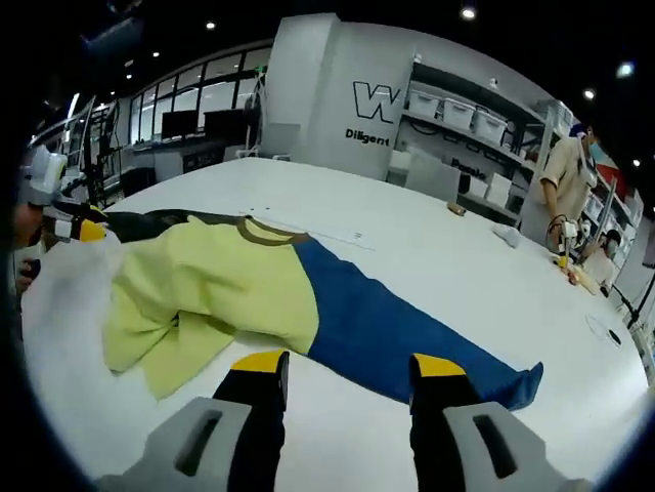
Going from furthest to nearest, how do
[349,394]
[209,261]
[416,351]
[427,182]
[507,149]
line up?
[507,149] → [427,182] → [416,351] → [209,261] → [349,394]

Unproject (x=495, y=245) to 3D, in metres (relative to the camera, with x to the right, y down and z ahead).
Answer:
(0.484, -0.036, 0.544)

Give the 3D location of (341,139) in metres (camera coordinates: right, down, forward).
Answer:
(0.021, -1.384, 2.291)

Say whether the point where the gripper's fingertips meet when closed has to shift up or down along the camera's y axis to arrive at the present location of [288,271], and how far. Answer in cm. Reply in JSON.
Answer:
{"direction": "up", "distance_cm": 3.7}

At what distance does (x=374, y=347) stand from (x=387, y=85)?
265.8 cm

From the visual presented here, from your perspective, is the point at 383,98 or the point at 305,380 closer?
the point at 305,380

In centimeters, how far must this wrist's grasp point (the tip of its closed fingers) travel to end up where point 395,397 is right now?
8.4

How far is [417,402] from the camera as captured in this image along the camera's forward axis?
0.071m

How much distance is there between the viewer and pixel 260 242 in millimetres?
321

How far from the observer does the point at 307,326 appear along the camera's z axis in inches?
7.88

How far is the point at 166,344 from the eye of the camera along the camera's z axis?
14.7cm

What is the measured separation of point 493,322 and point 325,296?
25.7 cm

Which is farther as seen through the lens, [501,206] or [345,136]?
[345,136]

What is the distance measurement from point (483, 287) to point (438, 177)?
148.7cm

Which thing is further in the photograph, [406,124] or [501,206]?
[406,124]

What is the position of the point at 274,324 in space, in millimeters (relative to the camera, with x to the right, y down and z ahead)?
(-60, 62, 187)

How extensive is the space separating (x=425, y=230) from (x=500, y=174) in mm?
2451

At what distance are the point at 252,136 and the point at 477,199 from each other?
8.316 feet

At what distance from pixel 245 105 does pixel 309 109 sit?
2.646ft

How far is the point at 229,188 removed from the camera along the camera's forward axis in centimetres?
53.4

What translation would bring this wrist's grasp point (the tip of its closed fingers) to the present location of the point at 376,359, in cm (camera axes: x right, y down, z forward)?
(2.4, 4.3, 6.3)

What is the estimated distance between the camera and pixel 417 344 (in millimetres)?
213

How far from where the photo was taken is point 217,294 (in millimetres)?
187

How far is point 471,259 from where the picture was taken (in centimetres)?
41.8

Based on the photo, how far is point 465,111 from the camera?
4.307ft

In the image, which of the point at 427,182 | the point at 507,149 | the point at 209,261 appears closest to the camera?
the point at 209,261

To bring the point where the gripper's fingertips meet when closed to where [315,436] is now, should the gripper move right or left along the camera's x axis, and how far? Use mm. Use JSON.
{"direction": "left", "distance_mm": 29}
